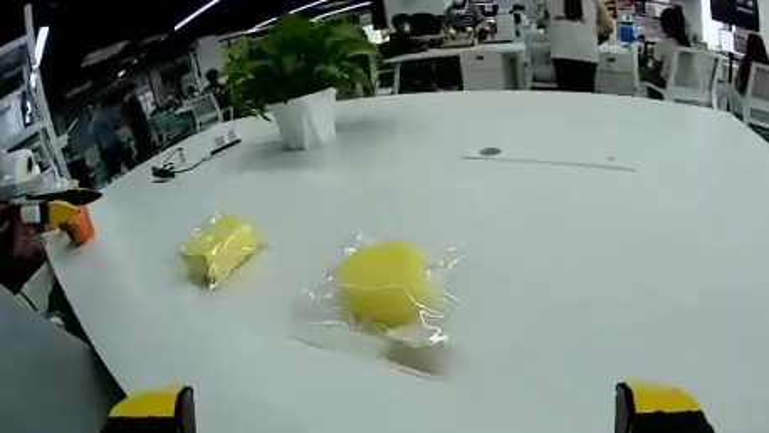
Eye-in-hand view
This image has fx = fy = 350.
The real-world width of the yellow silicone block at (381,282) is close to 7.8 cm.
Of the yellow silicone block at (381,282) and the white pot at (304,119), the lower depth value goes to the yellow silicone block.
